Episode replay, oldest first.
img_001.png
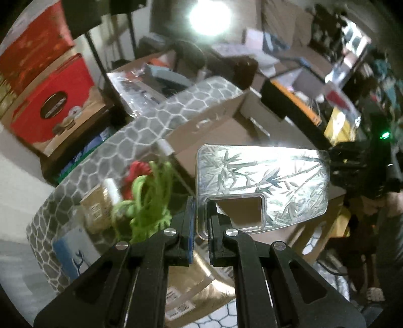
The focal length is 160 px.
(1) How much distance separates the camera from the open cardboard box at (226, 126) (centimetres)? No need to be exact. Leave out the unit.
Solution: 27
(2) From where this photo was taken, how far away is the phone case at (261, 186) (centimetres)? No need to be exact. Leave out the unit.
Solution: 12
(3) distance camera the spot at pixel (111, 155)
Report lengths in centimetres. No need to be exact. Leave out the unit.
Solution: 23
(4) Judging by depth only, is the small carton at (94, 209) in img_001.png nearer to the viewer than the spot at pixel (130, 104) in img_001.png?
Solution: Yes
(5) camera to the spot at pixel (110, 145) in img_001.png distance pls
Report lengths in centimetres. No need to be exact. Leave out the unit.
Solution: 23
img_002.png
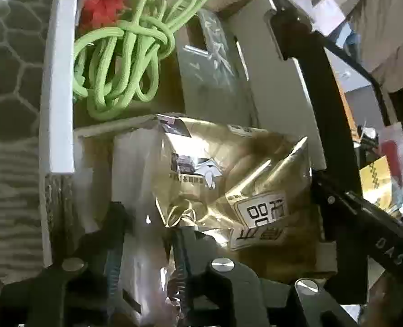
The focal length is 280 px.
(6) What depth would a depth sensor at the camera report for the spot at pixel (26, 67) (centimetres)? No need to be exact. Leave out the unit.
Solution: 14
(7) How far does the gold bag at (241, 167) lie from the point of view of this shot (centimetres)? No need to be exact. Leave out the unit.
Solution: 14
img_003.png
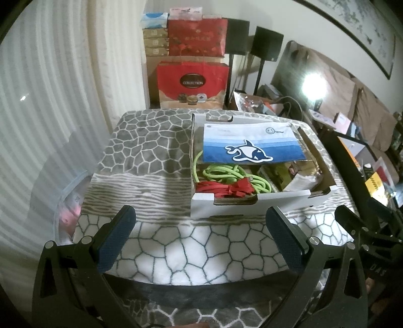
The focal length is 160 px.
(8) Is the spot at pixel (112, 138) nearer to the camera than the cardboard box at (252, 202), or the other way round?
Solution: cardboard box at (252, 202)
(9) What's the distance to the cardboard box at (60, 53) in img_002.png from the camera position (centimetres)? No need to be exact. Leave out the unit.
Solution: 9
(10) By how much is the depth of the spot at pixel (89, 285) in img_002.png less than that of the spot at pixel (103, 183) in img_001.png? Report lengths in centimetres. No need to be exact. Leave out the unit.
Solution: 10
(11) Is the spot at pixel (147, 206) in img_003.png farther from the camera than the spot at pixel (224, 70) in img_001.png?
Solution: No
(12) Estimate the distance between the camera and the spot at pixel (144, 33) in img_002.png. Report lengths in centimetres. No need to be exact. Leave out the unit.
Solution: 15
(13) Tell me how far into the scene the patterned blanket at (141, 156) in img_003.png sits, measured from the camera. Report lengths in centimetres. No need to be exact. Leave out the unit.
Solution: 29
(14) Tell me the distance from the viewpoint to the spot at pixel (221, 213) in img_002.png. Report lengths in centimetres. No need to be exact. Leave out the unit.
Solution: 13
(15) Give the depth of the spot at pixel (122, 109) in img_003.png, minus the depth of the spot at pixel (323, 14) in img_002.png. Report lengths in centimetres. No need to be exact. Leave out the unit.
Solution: -36
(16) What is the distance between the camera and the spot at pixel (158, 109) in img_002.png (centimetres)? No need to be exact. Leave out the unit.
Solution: 18
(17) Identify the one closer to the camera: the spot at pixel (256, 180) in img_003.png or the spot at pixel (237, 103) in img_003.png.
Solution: spot at pixel (256, 180) in img_003.png
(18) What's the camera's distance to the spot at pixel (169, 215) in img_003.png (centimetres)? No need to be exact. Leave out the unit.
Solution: 22
